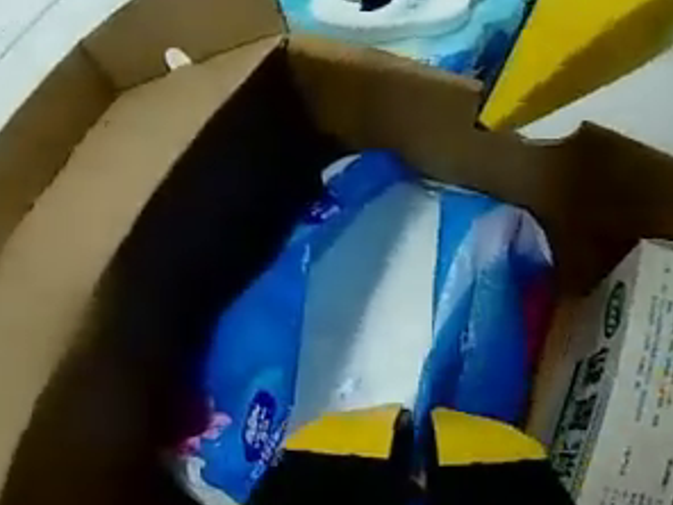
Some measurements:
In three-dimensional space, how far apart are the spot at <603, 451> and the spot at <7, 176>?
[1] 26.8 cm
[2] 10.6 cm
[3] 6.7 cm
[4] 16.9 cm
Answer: 1
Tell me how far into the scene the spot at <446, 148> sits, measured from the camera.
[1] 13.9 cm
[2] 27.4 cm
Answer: 1
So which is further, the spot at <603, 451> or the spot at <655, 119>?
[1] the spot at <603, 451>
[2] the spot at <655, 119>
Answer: 2
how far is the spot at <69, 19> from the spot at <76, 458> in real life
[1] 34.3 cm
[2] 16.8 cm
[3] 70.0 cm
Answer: 1
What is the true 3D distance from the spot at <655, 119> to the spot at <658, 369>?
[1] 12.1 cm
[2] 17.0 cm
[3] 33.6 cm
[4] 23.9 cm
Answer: 2
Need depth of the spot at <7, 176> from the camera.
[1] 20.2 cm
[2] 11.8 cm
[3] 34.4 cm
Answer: 1
